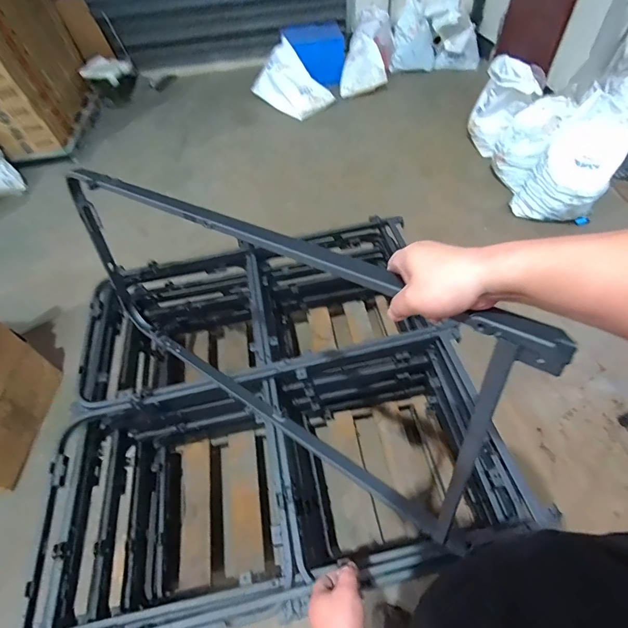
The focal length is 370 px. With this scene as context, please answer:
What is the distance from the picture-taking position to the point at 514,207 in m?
2.057

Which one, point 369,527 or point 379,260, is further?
point 379,260

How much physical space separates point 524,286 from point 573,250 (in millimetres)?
43

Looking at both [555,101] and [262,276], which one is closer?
[262,276]

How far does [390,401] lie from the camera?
4.332ft

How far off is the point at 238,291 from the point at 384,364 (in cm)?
65.6

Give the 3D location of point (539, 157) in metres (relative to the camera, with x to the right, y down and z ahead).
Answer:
(1.174, -0.815, 1.942)

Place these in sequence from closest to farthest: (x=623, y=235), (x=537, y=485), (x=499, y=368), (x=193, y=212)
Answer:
(x=623, y=235) < (x=499, y=368) < (x=193, y=212) < (x=537, y=485)

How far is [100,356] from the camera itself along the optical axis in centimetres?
108.8

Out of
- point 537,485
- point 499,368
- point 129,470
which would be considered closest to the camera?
point 499,368

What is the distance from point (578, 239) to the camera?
29.6 centimetres

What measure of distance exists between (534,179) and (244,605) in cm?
211.4

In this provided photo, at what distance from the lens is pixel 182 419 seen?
110.2cm

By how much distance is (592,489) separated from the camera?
4.188 ft

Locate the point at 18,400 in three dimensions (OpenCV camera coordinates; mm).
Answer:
(-1144, 336, 1449)

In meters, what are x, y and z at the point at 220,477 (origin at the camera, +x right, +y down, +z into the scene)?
(-0.341, 0.594, 1.358)

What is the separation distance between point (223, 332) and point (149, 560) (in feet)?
2.781

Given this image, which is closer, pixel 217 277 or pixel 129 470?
pixel 129 470

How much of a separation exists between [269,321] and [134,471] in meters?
0.607

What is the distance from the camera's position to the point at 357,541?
1148 mm

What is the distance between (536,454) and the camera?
1336 millimetres

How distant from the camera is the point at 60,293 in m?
1.937

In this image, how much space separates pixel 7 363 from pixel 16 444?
316 mm
